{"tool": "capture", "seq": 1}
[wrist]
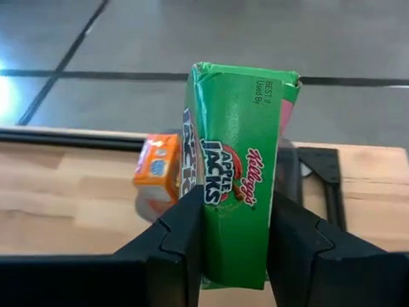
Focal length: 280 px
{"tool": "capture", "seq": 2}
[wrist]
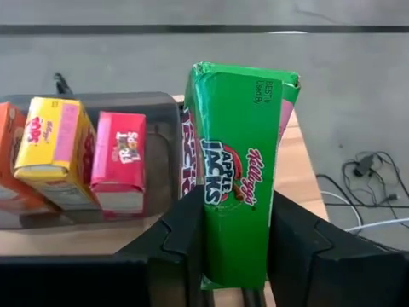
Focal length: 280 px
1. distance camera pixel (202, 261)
Approx. 8.8 cm
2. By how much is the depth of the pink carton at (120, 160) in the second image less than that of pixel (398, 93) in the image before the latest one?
136.1 cm
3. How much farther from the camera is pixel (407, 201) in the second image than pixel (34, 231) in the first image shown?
90.5 cm
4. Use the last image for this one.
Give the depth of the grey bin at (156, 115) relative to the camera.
Approx. 38.5 cm
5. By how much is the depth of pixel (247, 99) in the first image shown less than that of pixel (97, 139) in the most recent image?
14.8 cm
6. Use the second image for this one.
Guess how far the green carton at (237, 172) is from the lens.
Approx. 8.2 cm
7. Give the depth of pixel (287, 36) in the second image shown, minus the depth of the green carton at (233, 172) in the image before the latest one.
164.8 cm
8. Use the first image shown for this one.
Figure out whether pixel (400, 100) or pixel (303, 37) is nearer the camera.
Pixel (400, 100)
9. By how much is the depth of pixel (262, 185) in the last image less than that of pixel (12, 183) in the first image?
40.2 cm
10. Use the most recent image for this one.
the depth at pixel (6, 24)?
Approx. 152.3 cm
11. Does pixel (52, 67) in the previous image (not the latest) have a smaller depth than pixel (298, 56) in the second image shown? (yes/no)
No
